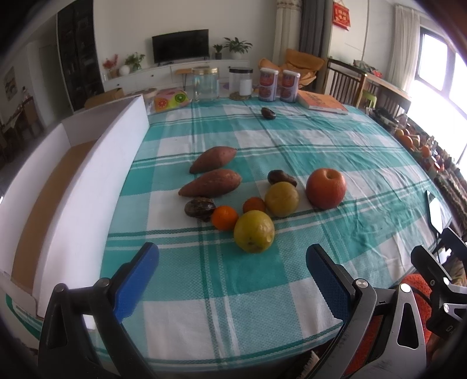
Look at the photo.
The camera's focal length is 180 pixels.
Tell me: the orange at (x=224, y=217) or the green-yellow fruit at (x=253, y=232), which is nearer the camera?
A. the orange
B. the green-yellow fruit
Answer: B.
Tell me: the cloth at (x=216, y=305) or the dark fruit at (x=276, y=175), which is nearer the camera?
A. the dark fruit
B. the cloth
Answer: B.
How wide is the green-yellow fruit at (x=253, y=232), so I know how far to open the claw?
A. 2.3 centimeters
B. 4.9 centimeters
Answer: B.
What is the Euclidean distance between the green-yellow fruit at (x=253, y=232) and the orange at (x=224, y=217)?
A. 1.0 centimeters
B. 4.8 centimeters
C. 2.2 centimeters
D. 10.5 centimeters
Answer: B.
